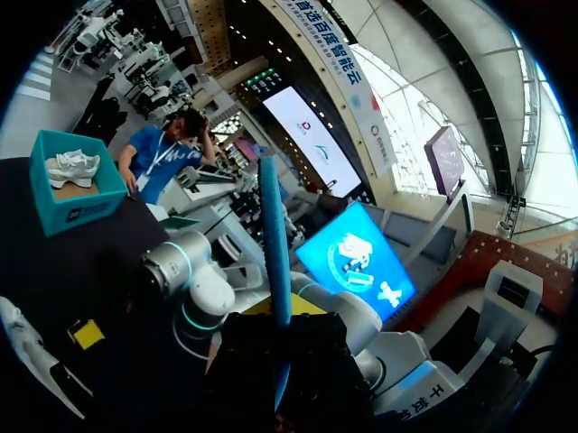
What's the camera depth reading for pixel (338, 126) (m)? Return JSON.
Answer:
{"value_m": 6.19}
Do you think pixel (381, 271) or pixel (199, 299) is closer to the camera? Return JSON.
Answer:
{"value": "pixel (199, 299)"}
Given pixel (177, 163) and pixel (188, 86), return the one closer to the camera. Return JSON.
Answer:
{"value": "pixel (177, 163)"}
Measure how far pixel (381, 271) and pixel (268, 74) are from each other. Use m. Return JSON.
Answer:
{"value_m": 7.82}
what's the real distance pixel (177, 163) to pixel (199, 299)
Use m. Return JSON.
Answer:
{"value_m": 1.20}
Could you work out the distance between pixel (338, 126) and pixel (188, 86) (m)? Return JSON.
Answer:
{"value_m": 5.84}
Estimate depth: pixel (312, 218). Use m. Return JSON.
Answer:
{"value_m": 6.50}
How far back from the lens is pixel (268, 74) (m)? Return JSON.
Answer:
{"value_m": 5.91}
